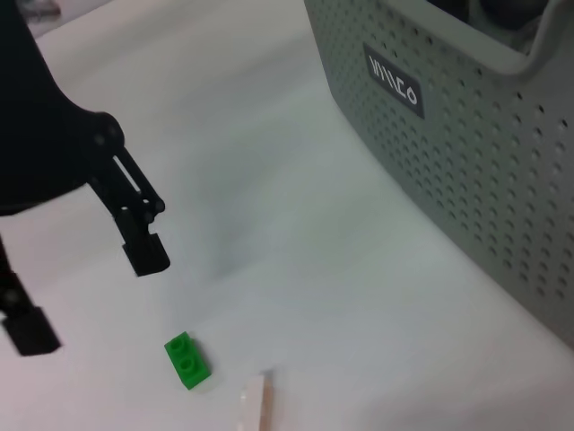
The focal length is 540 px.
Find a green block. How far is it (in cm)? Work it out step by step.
Pixel: (190, 365)
Edge pixels: (175, 338), (199, 383)
Size in pixels = √((199 - 175)² + (383 - 338)²) = 51 px
True size ≈ 3.2 cm
Distance from the camera = focal length · true size / size in pixels = 540 · 3.2 / 51 = 33.9 cm
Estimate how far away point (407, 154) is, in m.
0.31
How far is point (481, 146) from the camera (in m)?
0.23
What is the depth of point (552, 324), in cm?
26.5
